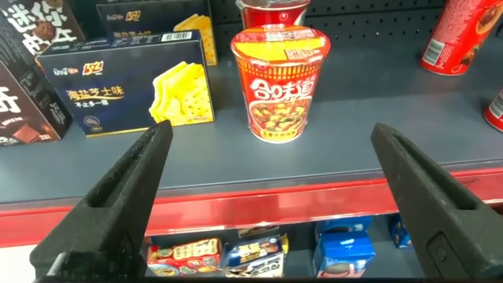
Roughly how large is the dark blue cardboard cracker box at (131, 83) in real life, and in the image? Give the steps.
Real size ~ 16.0 cm
Endpoints: (56, 92), (205, 75)
Size in pixels = sqrt((205 - 56)**2 + (92 - 75)**2) = 150 px
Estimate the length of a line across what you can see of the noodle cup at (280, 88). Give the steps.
Real size ~ 12.7 cm
Endpoints: (280, 25), (280, 142)
Size in pixels = 142 - 25 = 117 px
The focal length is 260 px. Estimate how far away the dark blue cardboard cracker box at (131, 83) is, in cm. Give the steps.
Distance from the camera = focal length * real size / size in pixels = 260 * 16.0 / 150 = 27.7 cm
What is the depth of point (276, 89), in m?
0.238
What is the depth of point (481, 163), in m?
0.268
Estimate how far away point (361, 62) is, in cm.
43.2
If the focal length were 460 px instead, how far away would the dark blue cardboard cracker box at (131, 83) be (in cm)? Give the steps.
Distance from the camera = focal length * real size / size in pixels = 460 * 16.0 / 150 = 49.1 cm
